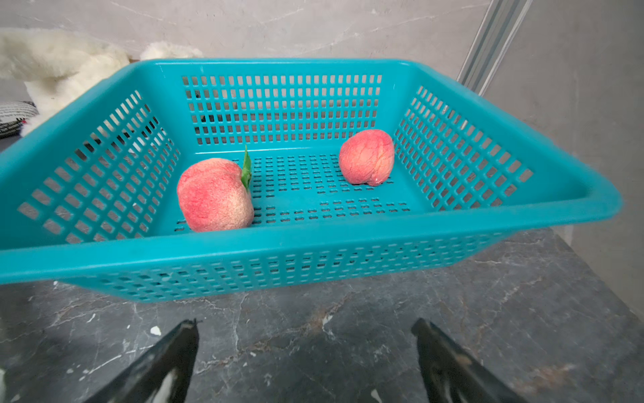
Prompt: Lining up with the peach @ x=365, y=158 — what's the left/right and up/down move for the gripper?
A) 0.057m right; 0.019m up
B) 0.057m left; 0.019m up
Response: A

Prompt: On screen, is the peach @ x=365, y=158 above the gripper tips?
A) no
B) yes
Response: B

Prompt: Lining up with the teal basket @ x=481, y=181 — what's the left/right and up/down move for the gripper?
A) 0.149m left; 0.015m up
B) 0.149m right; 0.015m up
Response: B

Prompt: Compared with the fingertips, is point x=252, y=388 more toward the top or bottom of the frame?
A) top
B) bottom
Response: B

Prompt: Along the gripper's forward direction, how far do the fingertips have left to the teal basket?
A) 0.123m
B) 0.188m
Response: A

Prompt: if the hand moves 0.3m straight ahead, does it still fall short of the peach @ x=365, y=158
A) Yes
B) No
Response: B

